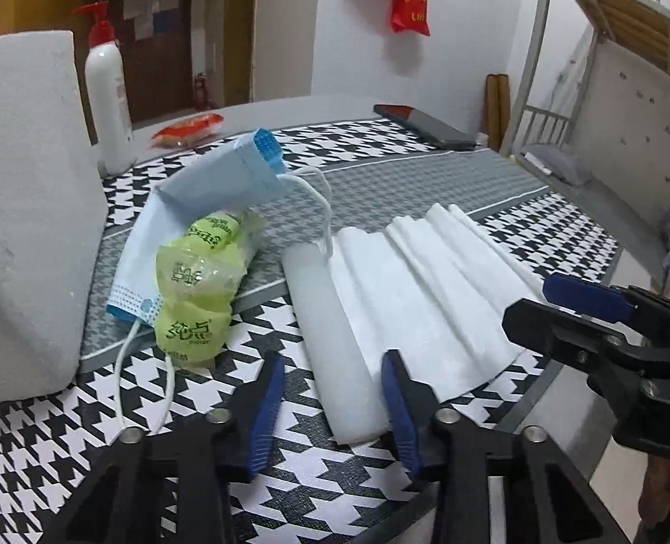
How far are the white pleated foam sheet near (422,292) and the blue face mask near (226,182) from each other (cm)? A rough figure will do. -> 12 centimeters
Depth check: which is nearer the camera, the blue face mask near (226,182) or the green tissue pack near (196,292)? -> the green tissue pack
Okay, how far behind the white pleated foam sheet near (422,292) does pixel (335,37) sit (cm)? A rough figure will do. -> 87 centimeters
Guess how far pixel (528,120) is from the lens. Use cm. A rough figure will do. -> 128 centimeters
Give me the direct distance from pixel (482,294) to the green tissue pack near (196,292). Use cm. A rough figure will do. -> 15 centimeters
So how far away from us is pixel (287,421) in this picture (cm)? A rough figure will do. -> 11 centimeters
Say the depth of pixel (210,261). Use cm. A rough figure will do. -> 11 centimeters
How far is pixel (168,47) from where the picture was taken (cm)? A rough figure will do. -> 231 centimeters
